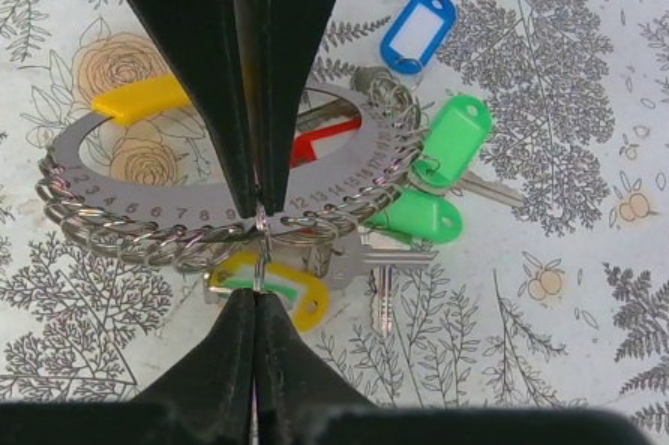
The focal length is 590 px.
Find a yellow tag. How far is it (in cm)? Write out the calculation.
Location: (128, 104)
Opposite edges: (133, 82), (145, 118)
Apparent size = sqrt((145 - 133)**2 + (118 - 82)**2) = 38 px
Actual size ~ 1.4 cm
Depth = focal length * actual size / apparent size = 590 * 1.4 / 38 = 21.7 cm
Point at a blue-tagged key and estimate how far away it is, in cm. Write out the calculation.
Location: (419, 32)
Opposite edges: (398, 18), (438, 45)
Apparent size = sqrt((438 - 398)**2 + (45 - 18)**2) = 48 px
Actual size ~ 2.1 cm
Depth = focal length * actual size / apparent size = 590 * 2.1 / 48 = 25.8 cm
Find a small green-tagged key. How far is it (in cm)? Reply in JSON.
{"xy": [425, 216], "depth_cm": 23.1}
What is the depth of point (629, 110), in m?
0.27
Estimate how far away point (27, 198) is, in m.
0.22
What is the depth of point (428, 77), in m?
0.26
